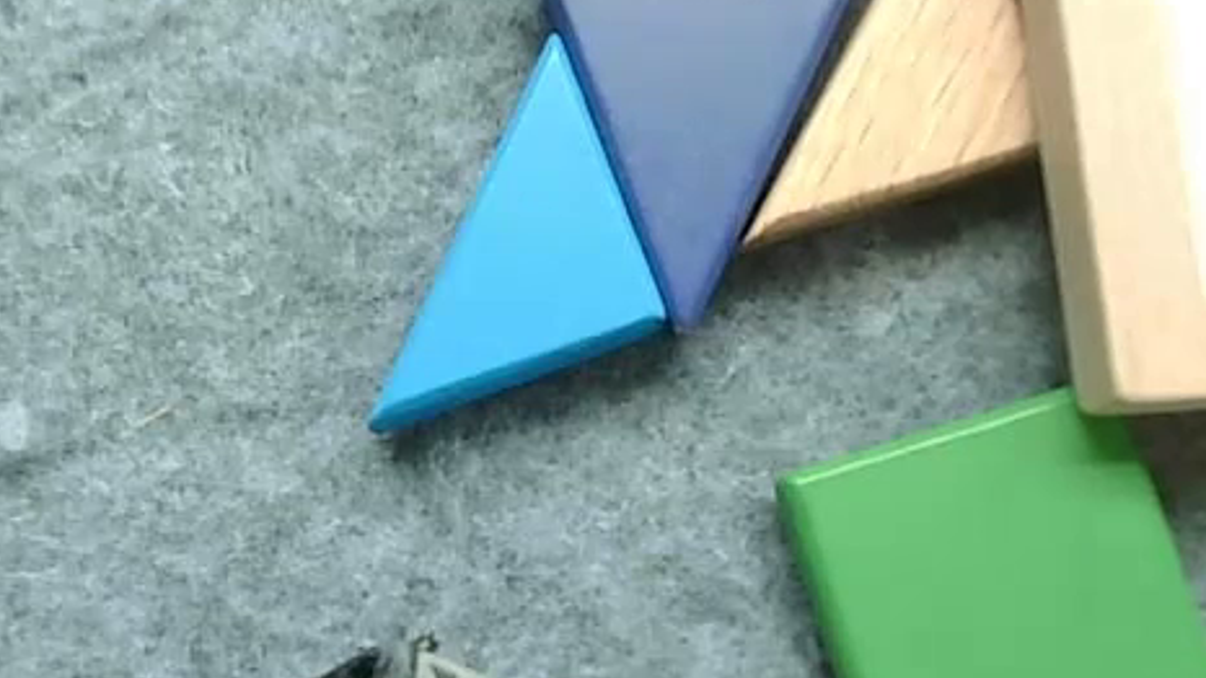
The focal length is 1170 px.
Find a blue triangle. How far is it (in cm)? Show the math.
Position in the image: (542, 257)
Edge pixels: (458, 230), (659, 326)
Size in the image = sqrt((659 - 458)**2 + (326 - 230)**2) = 223 px
Physical size ~ 2.4 cm
Distance = focal length * physical size / size in the image = 1170 * 2.4 / 223 = 12.6 cm
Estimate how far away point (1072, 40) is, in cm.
12.1
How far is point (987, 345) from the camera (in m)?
0.129
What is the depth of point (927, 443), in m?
0.120
